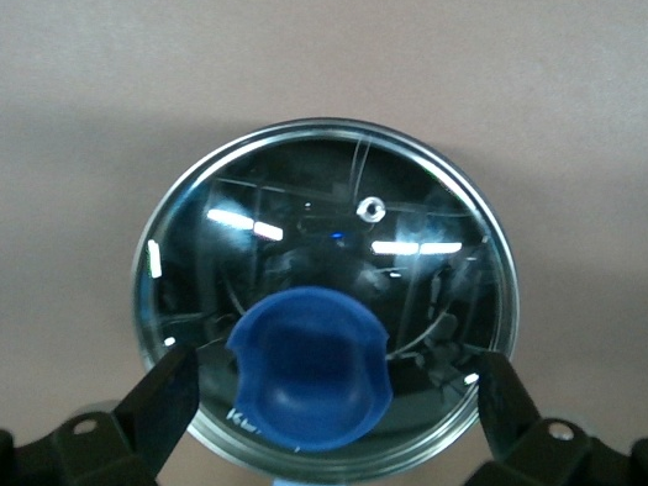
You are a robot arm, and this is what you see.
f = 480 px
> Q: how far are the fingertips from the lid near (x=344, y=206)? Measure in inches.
2.6 inches
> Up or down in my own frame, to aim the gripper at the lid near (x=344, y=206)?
up
